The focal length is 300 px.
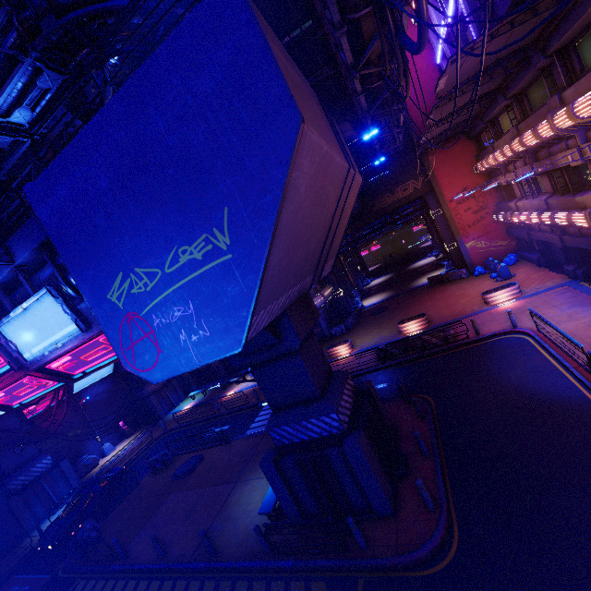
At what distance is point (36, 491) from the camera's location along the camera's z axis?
2191cm

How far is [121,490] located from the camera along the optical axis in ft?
62.5

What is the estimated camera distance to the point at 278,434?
10.9 meters

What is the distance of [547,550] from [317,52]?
2303cm

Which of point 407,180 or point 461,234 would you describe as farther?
point 407,180

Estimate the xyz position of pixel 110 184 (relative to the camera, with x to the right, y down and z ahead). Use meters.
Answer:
(-4.30, -2.58, 6.86)

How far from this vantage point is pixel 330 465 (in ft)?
32.6

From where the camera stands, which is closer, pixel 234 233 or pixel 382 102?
pixel 234 233

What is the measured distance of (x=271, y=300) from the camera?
7828 mm

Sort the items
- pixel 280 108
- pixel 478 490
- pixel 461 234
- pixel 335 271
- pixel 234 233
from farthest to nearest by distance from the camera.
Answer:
pixel 335 271 → pixel 461 234 → pixel 478 490 → pixel 234 233 → pixel 280 108

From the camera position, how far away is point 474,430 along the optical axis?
37.4 ft

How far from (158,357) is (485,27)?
8.64 m

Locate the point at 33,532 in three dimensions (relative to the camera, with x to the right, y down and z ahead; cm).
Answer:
(-1834, 1659, 2070)

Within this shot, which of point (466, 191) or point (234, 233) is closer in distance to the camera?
point (234, 233)

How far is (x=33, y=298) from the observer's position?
8.34m

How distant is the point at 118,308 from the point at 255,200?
192 inches

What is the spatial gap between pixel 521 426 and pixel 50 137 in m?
47.3

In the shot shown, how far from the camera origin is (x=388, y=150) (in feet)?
86.5

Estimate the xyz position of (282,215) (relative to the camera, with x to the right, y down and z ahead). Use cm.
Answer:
(-28, -168, 620)

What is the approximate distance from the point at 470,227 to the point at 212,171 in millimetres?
28874

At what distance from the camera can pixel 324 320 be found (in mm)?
31641

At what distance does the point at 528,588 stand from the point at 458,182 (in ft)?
94.0

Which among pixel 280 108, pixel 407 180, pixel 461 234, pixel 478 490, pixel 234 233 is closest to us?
pixel 280 108
